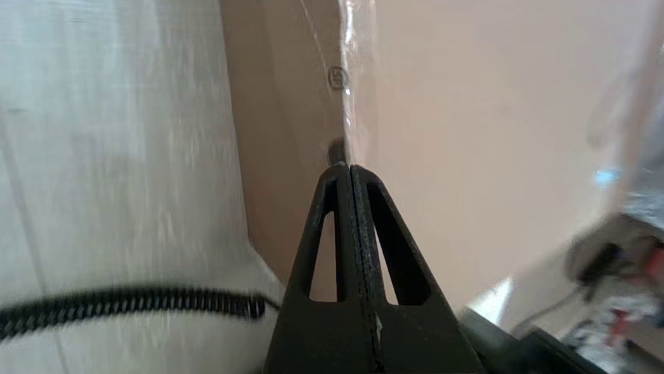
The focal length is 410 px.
Please report the distance between the lens and the point at [125, 237]. Answer in inches. No need to be exact. Spell it out. Answer: Twelve inches
camera to the point at [138, 309] distance pls
Answer in inches. No need to be exact. Spell it out. Answer: Thirteen inches
How far off is the point at [171, 268] from whoever took this picture in inches? No need to be exact. Spell it out. Answer: Fourteen inches
Tell me if the point at [87, 89] is beyond 6 inches from the camera. Reply YES or NO. Answer: YES
Of the point at [174, 226] and the point at [231, 264], which one is farther from the camera? Answer: The point at [231, 264]
